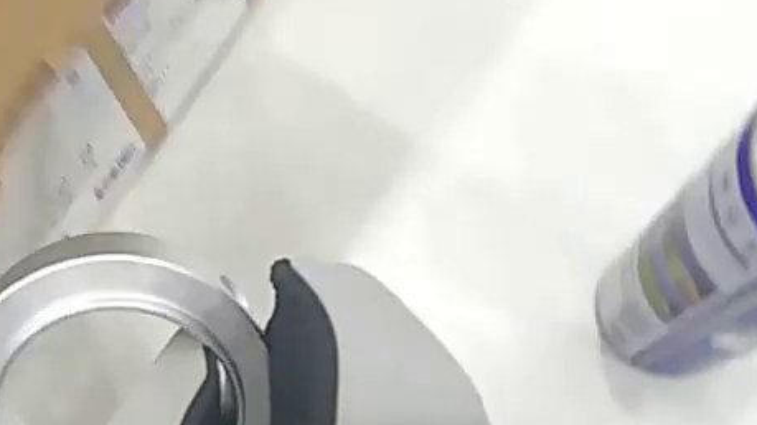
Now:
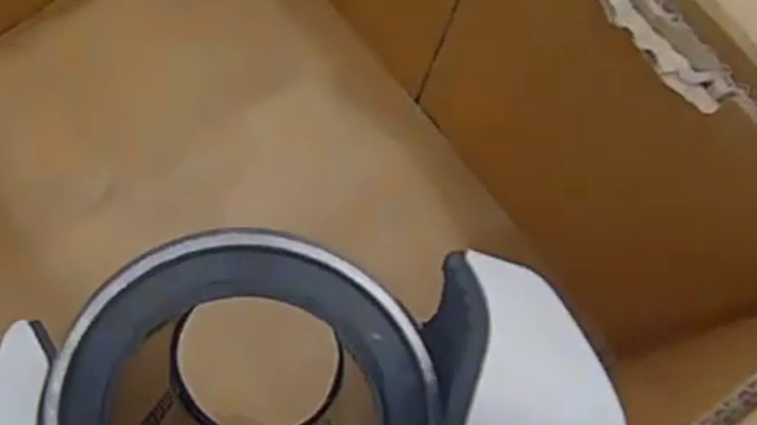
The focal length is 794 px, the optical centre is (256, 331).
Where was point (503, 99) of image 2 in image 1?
out of view
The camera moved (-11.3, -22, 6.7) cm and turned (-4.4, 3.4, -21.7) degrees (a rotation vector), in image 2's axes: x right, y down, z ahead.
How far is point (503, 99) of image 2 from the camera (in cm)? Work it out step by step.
In image 1: out of view, so can't triangulate
Estimated depth ≈ 30.2 cm
